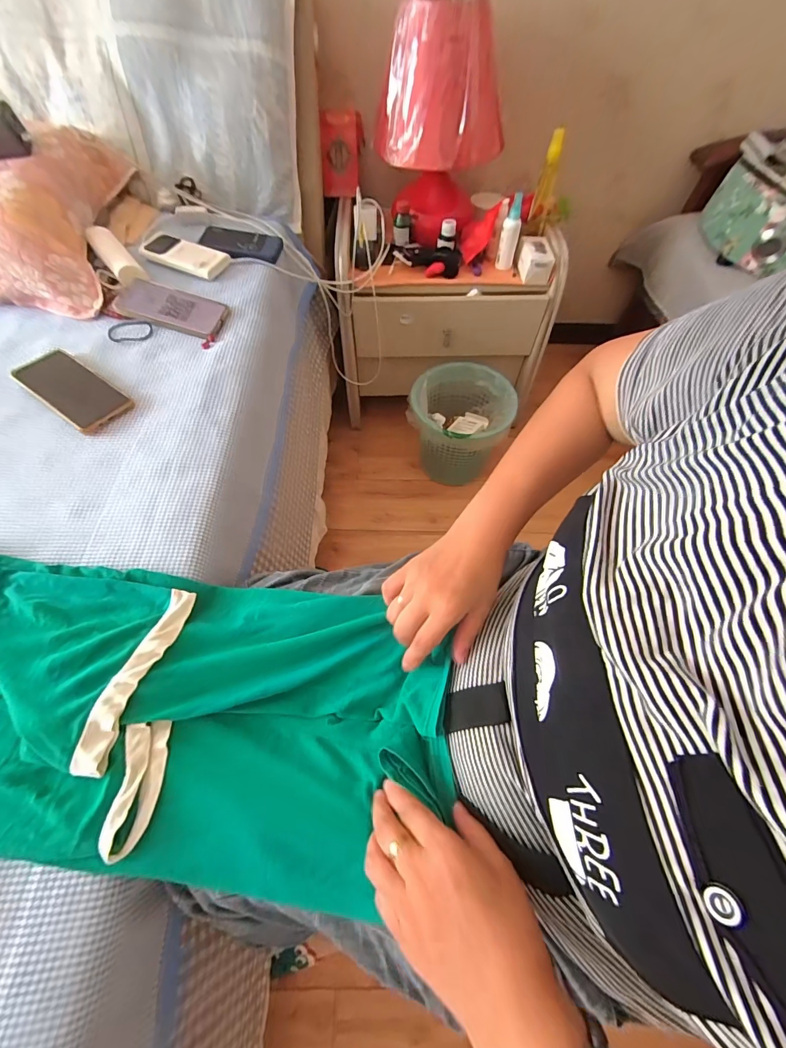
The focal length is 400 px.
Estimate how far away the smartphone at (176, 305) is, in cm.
64.6
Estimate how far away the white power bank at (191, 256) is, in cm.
70.2
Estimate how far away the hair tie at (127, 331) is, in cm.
62.7
